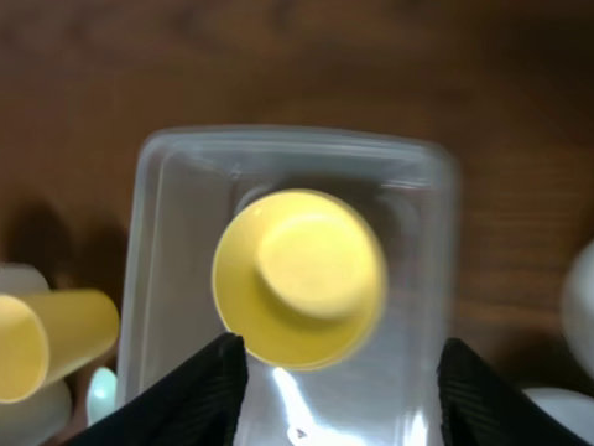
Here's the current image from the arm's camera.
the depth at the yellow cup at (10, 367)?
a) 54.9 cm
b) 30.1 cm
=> b
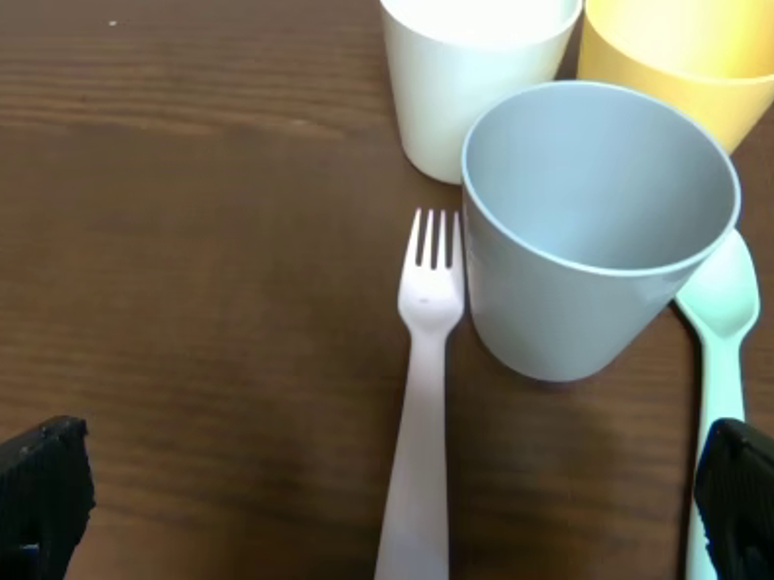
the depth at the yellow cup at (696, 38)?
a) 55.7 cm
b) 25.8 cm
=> b
